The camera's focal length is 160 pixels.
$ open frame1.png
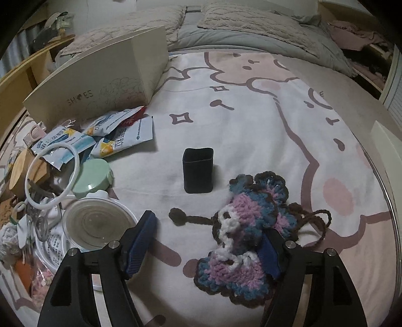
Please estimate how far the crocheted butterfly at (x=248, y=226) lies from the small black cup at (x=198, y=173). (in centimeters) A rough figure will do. 5cm
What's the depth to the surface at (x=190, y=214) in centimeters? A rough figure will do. 12cm
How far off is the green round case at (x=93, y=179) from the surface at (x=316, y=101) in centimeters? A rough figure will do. 36cm
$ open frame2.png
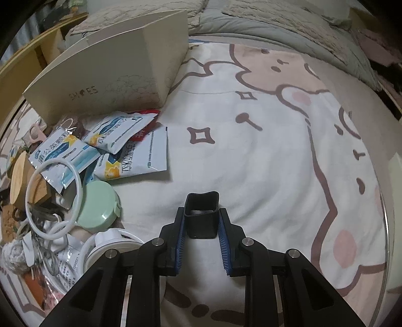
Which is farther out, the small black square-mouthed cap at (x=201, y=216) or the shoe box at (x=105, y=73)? The shoe box
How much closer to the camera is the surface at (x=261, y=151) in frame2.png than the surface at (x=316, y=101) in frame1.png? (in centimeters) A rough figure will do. 6cm
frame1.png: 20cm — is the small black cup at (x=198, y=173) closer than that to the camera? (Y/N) Y
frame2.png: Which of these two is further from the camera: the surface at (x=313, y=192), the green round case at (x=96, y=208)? The surface at (x=313, y=192)
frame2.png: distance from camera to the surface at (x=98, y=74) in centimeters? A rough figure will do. 13cm
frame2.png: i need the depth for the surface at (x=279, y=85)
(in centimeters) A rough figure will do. 23cm
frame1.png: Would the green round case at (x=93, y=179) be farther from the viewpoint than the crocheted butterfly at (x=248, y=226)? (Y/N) Y
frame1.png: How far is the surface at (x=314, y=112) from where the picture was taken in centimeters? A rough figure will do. 20cm
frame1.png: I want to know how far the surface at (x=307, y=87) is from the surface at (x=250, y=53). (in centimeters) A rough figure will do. 22cm
